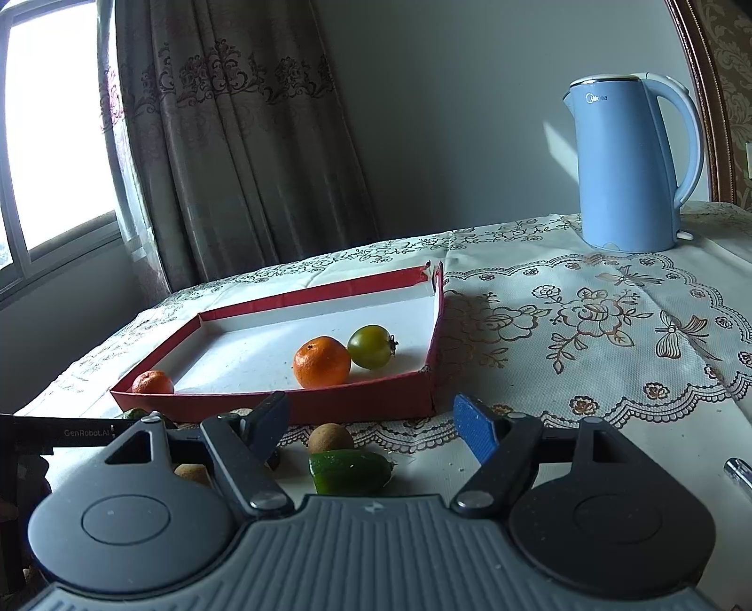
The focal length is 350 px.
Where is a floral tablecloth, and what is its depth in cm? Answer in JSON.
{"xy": [588, 329], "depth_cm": 24.3}
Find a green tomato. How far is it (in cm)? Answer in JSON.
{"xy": [372, 347], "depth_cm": 26.3}
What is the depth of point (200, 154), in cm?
84.3
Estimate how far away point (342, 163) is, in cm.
130.3
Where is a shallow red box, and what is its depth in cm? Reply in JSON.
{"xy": [357, 404], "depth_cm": 21.1}
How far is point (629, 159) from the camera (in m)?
0.311
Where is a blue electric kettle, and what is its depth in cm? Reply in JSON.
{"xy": [630, 165], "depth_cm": 31.4}
